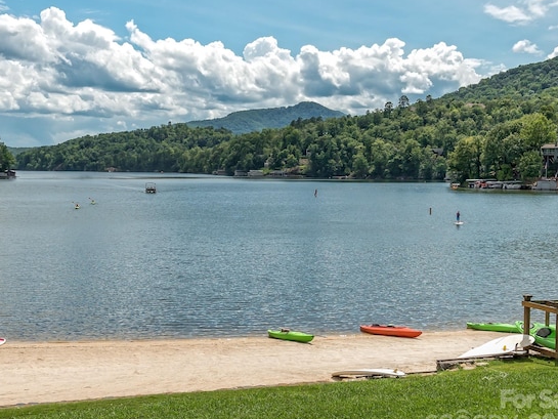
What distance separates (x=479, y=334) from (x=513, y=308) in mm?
8385

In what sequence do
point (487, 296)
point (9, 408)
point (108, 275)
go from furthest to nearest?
point (108, 275) > point (487, 296) > point (9, 408)

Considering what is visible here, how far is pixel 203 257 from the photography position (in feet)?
205

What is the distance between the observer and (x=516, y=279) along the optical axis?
5038 cm

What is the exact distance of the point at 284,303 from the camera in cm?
4197

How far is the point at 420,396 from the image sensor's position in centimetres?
1729

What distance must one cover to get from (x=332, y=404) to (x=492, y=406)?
4.31m

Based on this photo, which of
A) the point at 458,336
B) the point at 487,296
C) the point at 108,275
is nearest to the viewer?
the point at 458,336

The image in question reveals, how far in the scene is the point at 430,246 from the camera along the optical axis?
236 ft

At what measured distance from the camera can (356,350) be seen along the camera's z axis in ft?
97.5

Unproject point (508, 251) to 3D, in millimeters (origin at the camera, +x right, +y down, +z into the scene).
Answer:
(25217, 4627, 66879)

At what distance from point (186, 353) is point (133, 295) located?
15946 mm

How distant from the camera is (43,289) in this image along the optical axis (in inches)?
1810

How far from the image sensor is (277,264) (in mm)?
58082

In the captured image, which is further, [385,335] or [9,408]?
[385,335]

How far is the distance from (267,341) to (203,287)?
51.4 ft

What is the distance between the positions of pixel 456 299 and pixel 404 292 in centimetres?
397

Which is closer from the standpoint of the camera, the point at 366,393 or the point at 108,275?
the point at 366,393

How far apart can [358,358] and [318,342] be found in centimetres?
445

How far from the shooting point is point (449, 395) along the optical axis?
17115 millimetres

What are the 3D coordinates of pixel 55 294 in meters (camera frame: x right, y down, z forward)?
(-16.29, 6.21, 44.39)

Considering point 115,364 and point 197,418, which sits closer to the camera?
point 197,418

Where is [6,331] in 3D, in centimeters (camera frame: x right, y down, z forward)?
(-1556, 697, 3477)
